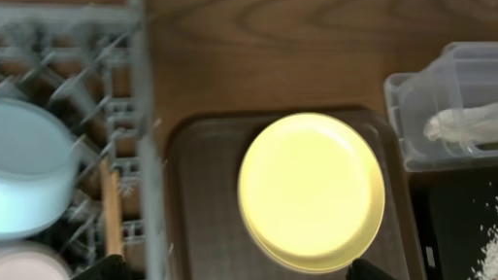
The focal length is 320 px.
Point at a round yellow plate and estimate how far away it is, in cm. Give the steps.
Location: (311, 192)
Opposite edges: (311, 113), (311, 273)
Span in pixels = 273 - 113 = 160 px
Physical span ≈ 19.1 cm
Distance from the camera = focal length · physical span / span in pixels = 320 · 19.1 / 160 = 38.2 cm
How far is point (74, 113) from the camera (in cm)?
33.7
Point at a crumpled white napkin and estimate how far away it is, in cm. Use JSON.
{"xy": [482, 122], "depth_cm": 43.4}
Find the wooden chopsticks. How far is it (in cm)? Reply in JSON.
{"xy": [112, 214], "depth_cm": 32.3}
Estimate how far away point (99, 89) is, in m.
0.350
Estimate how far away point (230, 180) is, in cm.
37.1
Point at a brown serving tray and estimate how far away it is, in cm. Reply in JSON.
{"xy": [202, 227], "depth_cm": 35.5}
